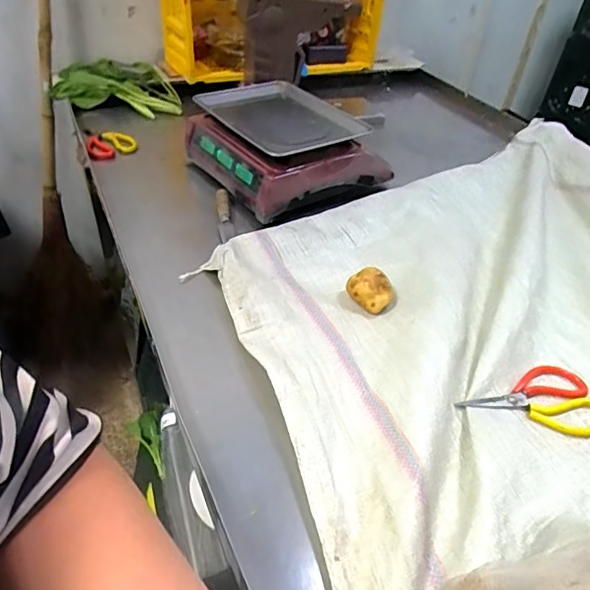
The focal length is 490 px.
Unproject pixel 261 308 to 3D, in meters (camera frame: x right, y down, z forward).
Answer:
(-0.049, 0.020, 0.713)

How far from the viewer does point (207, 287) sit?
0.782 m

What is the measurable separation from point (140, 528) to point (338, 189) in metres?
0.782

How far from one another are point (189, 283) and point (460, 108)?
1.196 m

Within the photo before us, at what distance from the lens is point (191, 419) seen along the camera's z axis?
61.2cm

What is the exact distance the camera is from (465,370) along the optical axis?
66.8cm

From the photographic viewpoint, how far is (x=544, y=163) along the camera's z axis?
1.138 metres

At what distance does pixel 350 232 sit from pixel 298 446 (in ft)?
1.471

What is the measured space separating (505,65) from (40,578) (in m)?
2.309

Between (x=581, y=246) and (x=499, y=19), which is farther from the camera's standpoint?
(x=499, y=19)

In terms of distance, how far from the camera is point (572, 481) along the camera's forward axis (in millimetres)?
560

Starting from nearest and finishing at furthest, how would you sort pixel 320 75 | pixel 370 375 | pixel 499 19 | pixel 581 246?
pixel 370 375 < pixel 581 246 < pixel 320 75 < pixel 499 19

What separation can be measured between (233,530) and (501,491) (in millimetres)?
282

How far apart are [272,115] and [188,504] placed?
74.6 centimetres

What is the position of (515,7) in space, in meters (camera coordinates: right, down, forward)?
(0.840, -1.092, 1.861)

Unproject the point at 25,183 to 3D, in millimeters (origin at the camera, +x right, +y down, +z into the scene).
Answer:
(-855, -353, 1556)

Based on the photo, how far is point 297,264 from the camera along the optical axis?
0.828 metres

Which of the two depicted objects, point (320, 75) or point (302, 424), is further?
point (320, 75)

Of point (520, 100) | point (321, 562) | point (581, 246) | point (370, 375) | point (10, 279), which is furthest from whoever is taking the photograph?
point (520, 100)

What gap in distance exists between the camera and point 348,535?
1.609ft

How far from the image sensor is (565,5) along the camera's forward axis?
187.6cm

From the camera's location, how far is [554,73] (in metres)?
2.011

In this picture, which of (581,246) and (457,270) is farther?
(581,246)
